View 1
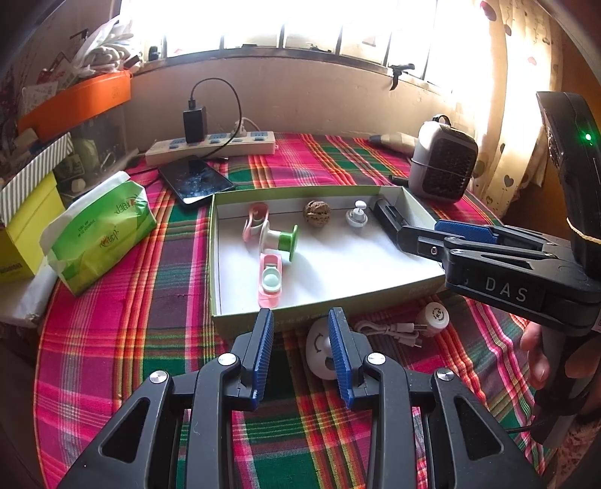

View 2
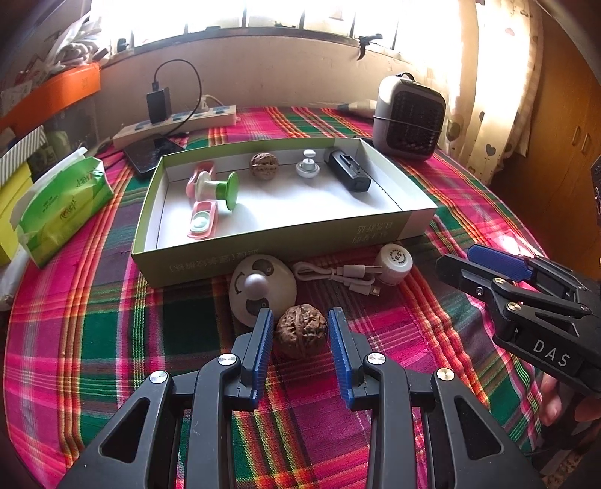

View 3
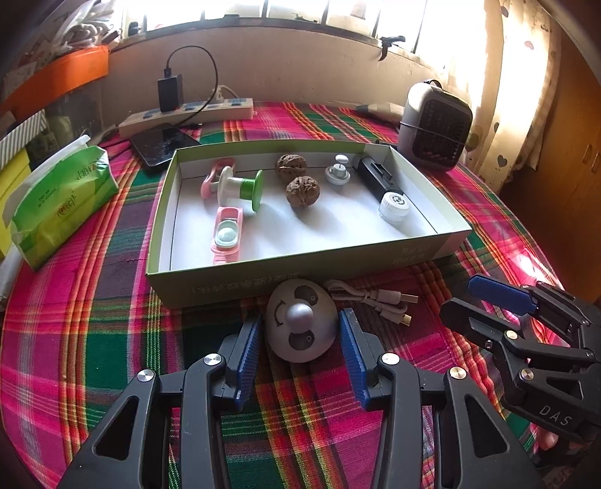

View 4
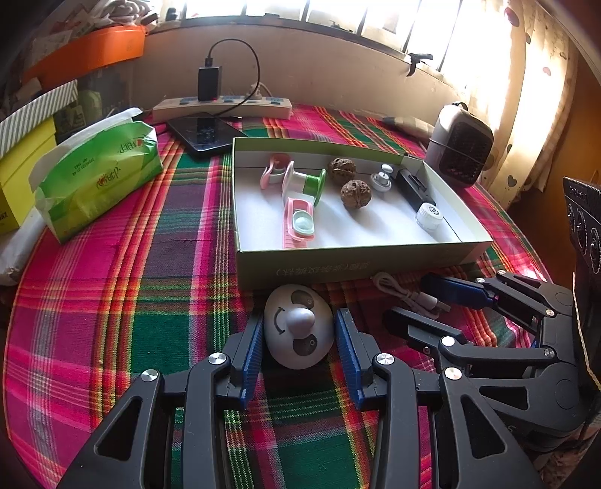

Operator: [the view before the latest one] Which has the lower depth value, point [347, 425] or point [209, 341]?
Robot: point [347, 425]
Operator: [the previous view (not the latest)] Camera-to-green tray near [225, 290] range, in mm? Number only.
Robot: 121
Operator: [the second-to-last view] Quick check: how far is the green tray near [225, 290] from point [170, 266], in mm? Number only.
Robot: 51
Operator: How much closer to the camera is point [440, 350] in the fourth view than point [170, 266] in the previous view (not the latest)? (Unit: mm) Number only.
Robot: 45
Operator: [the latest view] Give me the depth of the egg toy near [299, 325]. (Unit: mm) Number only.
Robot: 104
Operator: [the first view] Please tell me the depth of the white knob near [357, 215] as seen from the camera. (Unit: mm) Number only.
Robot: 252
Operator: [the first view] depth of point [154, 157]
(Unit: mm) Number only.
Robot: 343
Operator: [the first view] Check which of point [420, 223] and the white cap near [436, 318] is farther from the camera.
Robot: point [420, 223]
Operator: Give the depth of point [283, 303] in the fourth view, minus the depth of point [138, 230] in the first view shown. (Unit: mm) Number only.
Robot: -88
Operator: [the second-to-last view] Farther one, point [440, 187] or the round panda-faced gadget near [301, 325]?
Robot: point [440, 187]
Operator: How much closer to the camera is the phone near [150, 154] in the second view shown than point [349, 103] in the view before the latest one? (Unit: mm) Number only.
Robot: 250
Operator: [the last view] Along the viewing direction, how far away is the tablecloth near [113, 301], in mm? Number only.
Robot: 111
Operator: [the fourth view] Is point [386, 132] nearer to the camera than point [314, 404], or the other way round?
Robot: point [314, 404]
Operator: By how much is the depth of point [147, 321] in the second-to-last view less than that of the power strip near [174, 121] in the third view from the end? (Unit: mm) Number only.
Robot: 210
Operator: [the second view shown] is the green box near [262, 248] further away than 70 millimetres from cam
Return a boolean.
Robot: true
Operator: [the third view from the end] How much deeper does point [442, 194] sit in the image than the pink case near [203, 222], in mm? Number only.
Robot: 118
